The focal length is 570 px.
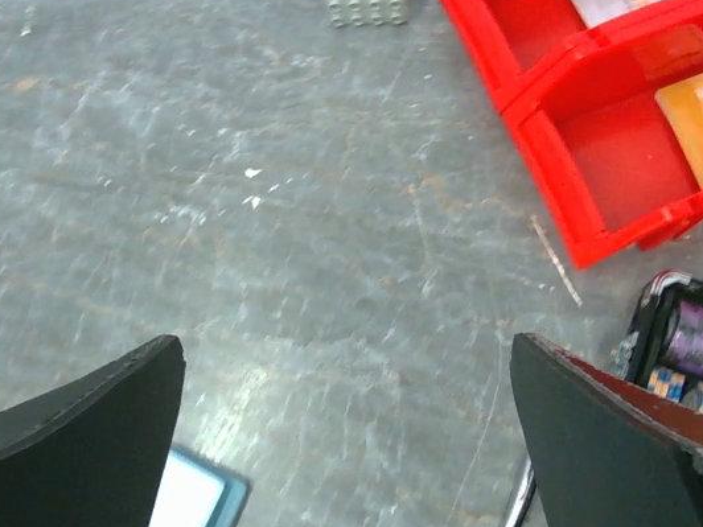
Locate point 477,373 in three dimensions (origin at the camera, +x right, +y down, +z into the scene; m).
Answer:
(0.083, 0.072, 0.372)

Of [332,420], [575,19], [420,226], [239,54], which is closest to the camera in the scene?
[332,420]

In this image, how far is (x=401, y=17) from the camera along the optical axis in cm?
45.8

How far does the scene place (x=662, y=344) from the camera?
32.5 centimetres

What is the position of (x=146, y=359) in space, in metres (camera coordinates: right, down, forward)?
(-0.044, 0.021, 0.122)

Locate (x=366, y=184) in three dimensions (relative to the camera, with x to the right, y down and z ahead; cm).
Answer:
(1.1, -5.8, 42.4)

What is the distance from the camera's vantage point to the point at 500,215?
15.88 inches

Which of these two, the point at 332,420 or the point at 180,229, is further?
the point at 180,229

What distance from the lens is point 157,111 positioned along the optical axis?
0.467 metres

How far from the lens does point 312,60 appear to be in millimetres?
464

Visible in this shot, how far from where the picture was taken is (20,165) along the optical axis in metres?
0.468

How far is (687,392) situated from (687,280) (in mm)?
67

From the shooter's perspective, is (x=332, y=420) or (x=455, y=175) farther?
(x=455, y=175)

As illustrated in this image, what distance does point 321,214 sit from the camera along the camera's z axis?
0.421 metres

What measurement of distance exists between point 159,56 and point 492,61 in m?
0.276

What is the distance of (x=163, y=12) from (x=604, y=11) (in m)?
0.362

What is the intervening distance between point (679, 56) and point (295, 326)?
0.316 m

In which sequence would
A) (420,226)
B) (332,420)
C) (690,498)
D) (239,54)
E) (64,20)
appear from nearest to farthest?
(690,498) → (332,420) → (420,226) → (239,54) → (64,20)

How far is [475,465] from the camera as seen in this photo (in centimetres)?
35.4

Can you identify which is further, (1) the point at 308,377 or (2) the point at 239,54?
(2) the point at 239,54

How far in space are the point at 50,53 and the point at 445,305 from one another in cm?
40.6

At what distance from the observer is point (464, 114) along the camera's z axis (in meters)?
0.432

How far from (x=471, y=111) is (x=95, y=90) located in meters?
0.311
